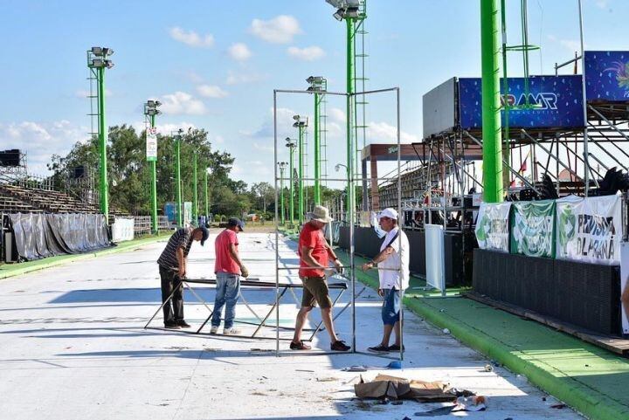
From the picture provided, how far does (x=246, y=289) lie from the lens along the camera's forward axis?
20656 millimetres

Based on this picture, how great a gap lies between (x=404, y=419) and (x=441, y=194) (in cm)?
2193

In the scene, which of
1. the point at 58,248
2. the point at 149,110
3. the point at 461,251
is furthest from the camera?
the point at 149,110

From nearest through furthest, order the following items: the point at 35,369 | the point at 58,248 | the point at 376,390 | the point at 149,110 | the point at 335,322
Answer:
the point at 376,390 < the point at 35,369 < the point at 335,322 < the point at 58,248 < the point at 149,110

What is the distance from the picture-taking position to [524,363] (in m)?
9.32

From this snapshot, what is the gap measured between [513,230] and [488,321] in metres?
2.66

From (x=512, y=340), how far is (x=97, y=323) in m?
7.27

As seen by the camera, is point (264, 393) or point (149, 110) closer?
point (264, 393)

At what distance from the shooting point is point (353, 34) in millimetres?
29344

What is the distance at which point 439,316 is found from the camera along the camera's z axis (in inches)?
547

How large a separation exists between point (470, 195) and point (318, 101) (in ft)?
82.7

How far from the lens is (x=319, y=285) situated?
11.0 metres

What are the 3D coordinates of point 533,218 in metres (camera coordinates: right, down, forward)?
(3.73, 0.15, 14.03)

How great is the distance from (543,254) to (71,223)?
3442 centimetres

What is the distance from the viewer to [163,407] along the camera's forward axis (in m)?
7.91

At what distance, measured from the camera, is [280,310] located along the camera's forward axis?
16.4 m

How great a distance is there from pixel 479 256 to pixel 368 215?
15.4 m

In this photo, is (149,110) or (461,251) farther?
(149,110)

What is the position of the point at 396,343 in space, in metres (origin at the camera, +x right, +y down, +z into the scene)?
(1.10, 1.80, 11.06)

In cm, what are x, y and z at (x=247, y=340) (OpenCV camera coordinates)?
(-100, 197, 1236)

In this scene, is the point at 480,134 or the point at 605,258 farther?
the point at 480,134

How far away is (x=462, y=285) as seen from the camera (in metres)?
18.9

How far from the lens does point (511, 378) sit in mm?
9188
